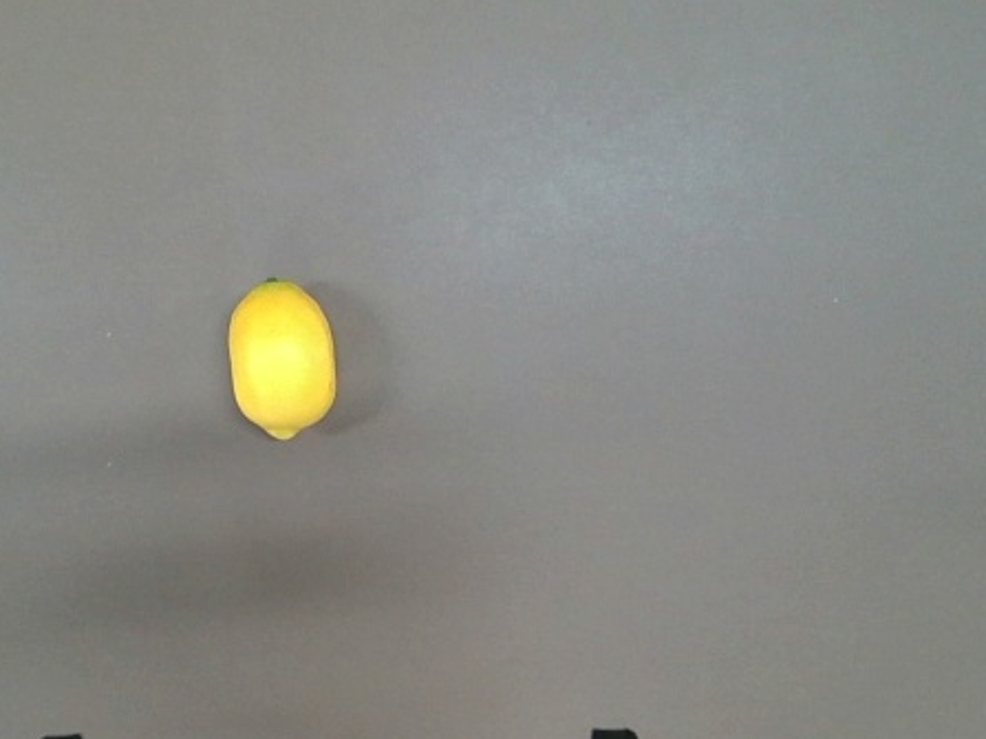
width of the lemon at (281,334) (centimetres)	6
